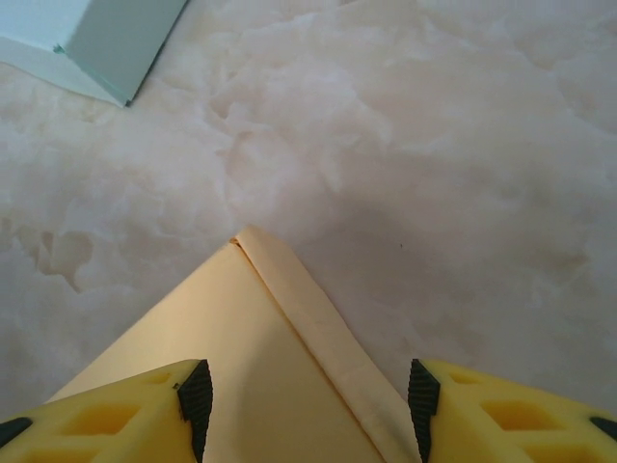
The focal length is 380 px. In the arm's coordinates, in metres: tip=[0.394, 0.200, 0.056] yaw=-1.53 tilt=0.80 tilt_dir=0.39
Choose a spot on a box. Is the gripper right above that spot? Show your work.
Box: pixel (94, 48)
Where the gripper would land: (344, 371)
Error right in the picture ≈ -0.105 m
Error up in the picture ≈ 0.139 m
Picture right, in the arm's axes = (cos(yaw), sin(yaw)) = (cos(-1.53), sin(-1.53)) = (0.041, -0.999)
Picture up, in the arm's axes = (-sin(yaw), cos(yaw)) = (0.999, 0.041)
Move = error right × picture right + error up × picture up = -0.105 × (0.041, -0.999) + 0.139 × (0.999, 0.041) = (0.135, 0.111) m
Target = tip + move = (0.394, 0.200) + (0.135, 0.111) = (0.529, 0.311) m
Length of the move = √(0.135² + 0.111²) = 0.175 m
Lined up (within 0.02 m)? 0.175 ≥ 0.02, so no
